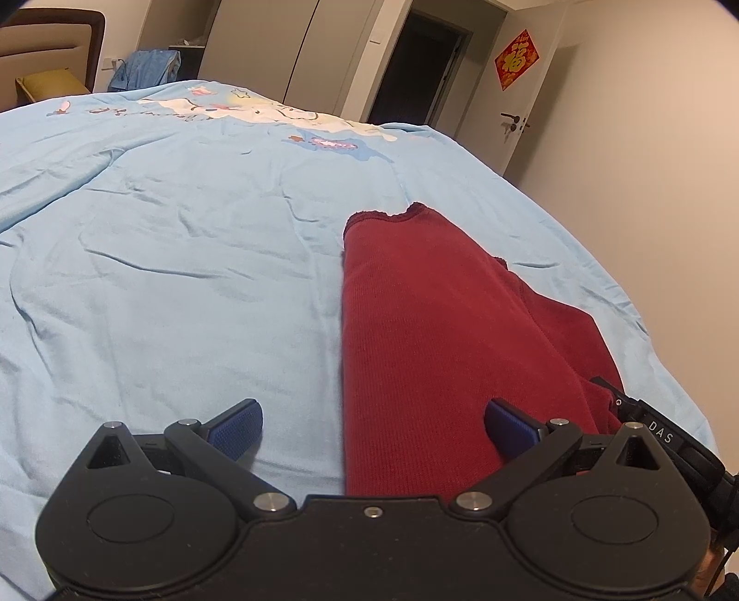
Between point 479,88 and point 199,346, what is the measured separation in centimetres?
305.0

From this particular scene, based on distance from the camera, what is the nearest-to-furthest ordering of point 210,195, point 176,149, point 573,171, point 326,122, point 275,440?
point 275,440 → point 210,195 → point 176,149 → point 326,122 → point 573,171

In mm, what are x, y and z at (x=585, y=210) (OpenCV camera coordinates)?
(1261, -640, 1701)

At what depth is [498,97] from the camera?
2.079m

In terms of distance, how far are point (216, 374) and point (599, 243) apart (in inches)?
78.41

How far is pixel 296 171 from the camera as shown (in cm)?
48.3

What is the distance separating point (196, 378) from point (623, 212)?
6.503ft

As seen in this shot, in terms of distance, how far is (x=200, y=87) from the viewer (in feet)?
3.772

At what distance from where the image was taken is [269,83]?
7.378 ft

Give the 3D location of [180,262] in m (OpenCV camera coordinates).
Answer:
(-0.149, -0.042, 0.233)

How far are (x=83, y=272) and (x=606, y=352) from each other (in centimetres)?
45.3

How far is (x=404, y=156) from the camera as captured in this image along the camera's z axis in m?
0.856

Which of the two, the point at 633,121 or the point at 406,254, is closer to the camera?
the point at 406,254

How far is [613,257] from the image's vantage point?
147.6cm

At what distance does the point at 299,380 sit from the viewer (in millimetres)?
186

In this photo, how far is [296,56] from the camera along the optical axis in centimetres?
213.7

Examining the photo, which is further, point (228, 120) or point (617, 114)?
point (617, 114)

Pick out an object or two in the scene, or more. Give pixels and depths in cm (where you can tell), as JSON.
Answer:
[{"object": "dark red knit garment", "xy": [430, 314]}, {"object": "dark doorway", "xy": [416, 69], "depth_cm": 346.7}, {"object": "light blue bedspread", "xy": [185, 259], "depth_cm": 23.9}]
